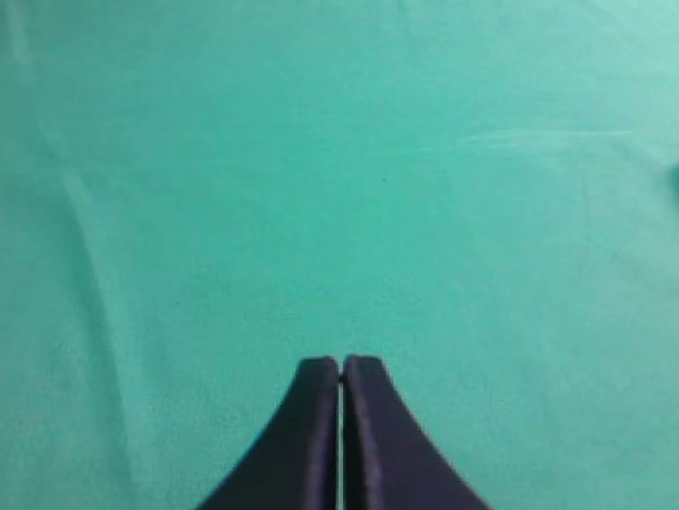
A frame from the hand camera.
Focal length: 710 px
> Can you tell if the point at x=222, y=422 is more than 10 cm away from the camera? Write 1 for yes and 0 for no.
1
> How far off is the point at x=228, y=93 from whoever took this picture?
around 43.2 cm
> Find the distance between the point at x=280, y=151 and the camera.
around 38.8 cm
